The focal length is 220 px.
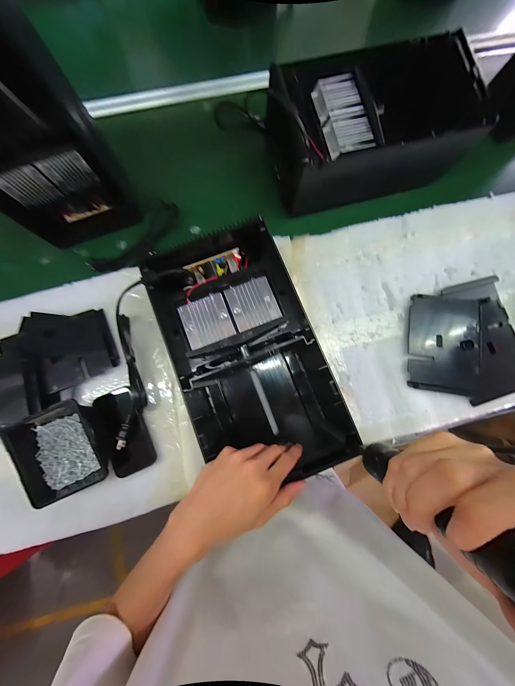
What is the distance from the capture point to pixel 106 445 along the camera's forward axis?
40.3cm

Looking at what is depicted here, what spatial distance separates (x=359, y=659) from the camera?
188 millimetres

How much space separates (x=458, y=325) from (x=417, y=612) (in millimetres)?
435

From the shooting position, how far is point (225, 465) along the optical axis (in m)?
0.253

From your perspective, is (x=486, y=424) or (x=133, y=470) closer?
(x=133, y=470)

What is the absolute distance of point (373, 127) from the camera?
39.2 cm

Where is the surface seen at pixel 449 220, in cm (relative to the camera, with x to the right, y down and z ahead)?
(40.0, -25.6, 46.8)

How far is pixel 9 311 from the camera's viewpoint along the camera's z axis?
1.463 ft

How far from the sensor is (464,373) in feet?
1.401

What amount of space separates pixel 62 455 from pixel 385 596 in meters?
0.494

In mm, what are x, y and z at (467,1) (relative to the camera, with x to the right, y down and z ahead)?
(1056, -1717, 1126)

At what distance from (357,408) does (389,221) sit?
0.390m

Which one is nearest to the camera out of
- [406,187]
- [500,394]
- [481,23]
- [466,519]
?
[466,519]

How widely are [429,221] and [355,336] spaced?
0.290m

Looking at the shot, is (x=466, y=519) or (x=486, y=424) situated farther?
(x=486, y=424)

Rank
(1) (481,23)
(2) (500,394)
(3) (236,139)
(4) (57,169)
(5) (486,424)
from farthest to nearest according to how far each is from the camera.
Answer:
(1) (481,23), (5) (486,424), (3) (236,139), (2) (500,394), (4) (57,169)

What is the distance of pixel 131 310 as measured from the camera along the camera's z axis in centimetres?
43.4

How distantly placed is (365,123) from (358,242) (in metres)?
0.195

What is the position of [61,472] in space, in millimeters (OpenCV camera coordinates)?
(-327, 216, 375)

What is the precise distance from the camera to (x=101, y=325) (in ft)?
1.441

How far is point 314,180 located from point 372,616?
573 millimetres

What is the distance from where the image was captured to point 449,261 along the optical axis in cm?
47.1

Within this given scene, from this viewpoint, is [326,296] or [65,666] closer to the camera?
[65,666]
